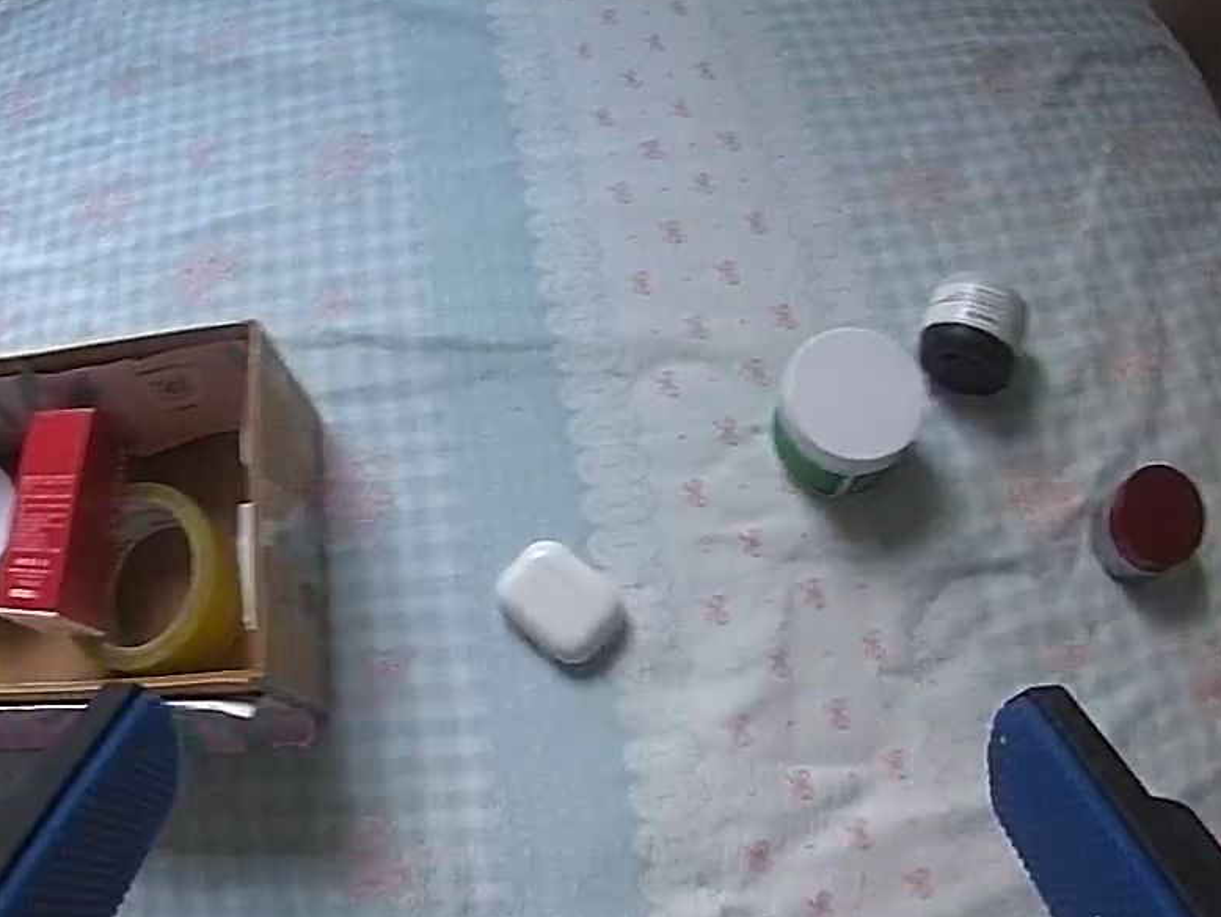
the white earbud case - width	5.9 cm
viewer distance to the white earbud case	44.5 cm
